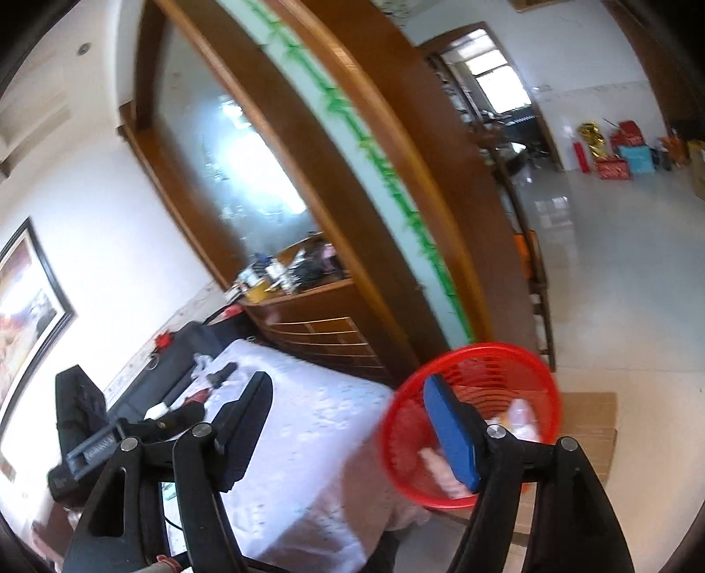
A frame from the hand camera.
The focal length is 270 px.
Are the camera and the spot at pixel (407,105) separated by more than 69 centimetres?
No.
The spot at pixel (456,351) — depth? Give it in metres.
Roughly 0.352 metres.
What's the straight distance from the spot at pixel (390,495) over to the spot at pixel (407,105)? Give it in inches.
approx 25.3 inches
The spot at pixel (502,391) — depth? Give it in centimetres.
Depth: 33.4 centimetres.
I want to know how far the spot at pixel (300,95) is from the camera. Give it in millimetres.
497 millimetres, roughly.
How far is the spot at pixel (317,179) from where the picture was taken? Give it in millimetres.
The depth is 534 millimetres.
